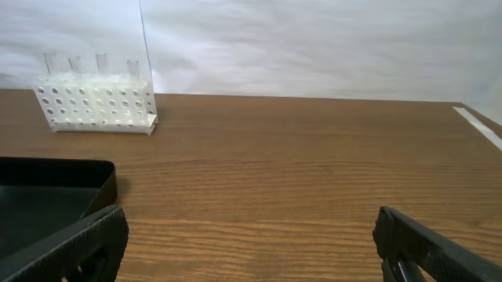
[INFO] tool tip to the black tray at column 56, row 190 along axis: 155 millimeters
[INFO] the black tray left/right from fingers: 262 millimeters left
